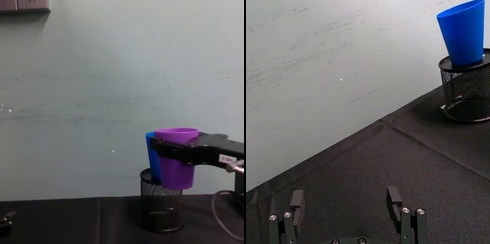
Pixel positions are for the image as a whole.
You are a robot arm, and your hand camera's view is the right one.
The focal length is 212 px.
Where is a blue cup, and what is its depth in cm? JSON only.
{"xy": [465, 30], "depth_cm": 29.9}
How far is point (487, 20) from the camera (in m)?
0.825
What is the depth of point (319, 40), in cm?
64.4
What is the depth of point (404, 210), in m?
0.146
